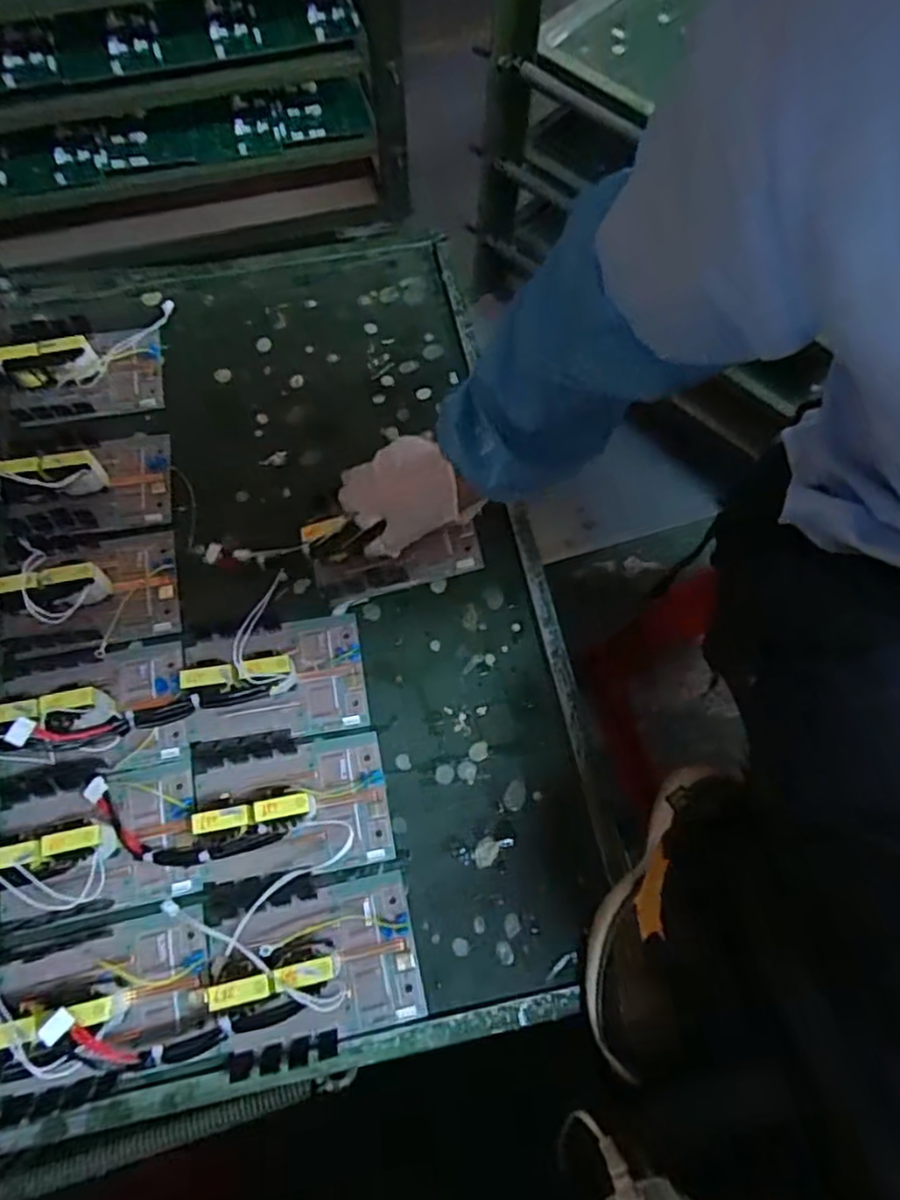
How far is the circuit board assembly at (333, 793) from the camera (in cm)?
58.0
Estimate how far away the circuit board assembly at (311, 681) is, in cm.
61.7
